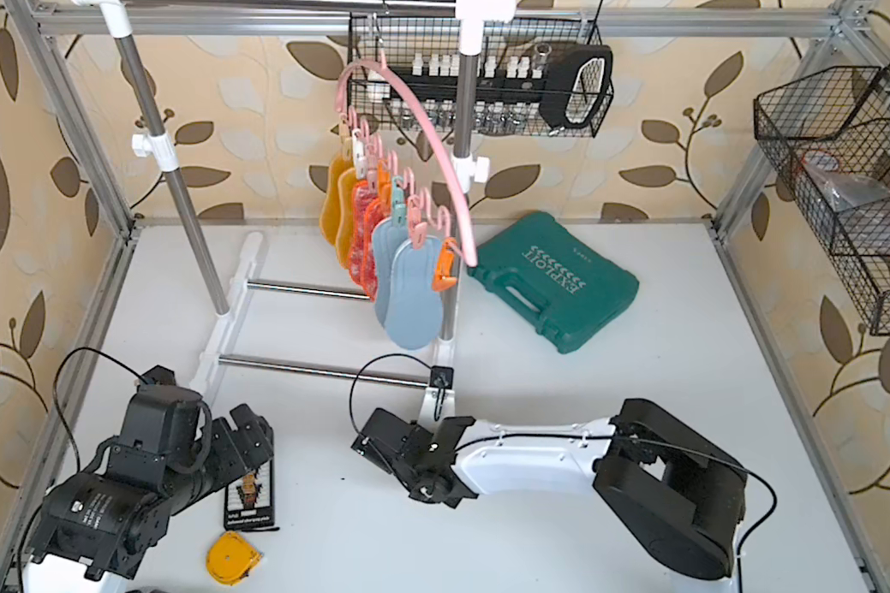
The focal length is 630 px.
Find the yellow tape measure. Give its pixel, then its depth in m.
(229, 560), 0.824 m
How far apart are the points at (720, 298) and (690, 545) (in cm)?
75.3
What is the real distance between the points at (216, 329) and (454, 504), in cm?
49.6
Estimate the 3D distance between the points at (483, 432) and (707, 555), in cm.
22.9
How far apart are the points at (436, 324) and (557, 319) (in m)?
0.25
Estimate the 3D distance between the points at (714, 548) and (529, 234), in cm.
74.1
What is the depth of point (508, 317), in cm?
107.8
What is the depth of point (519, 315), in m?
1.07
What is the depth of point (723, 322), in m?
1.08
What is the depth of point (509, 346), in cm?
105.3
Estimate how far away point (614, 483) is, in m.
0.49
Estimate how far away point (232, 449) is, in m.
0.65
